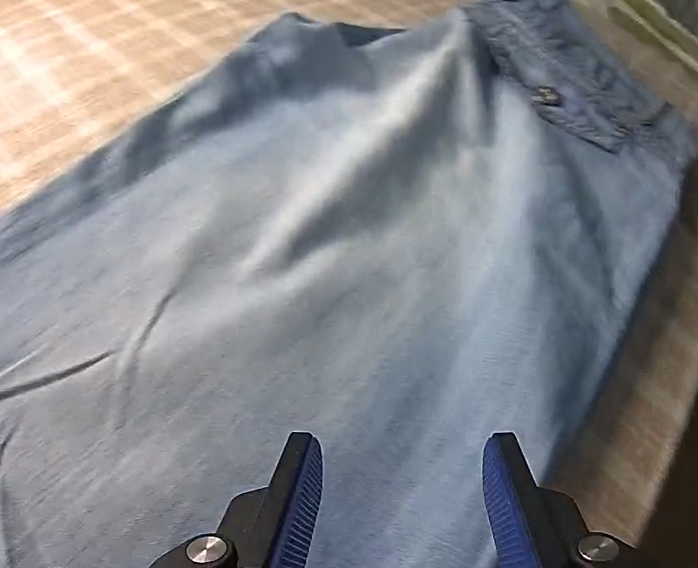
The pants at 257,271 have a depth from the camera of 217 millimeters.
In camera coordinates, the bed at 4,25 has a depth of 327 millimeters.
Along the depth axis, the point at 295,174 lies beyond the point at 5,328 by 70 millimeters.
